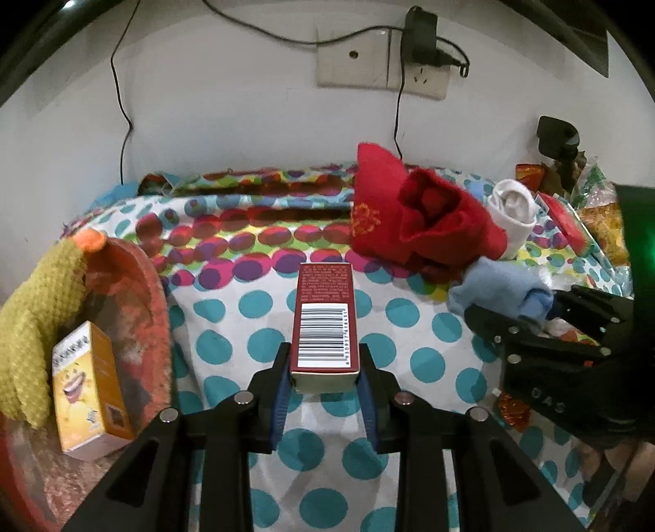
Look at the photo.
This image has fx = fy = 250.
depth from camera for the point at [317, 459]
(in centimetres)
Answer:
I'd estimate 10.6 centimetres.
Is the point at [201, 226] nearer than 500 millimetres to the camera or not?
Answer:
yes
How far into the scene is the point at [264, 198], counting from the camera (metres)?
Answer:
0.221 metres from the camera.
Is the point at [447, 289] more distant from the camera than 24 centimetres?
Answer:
no
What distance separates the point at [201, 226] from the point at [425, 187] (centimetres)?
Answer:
roughly 20.4 centimetres
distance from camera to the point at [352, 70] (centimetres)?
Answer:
21.2 centimetres from the camera.
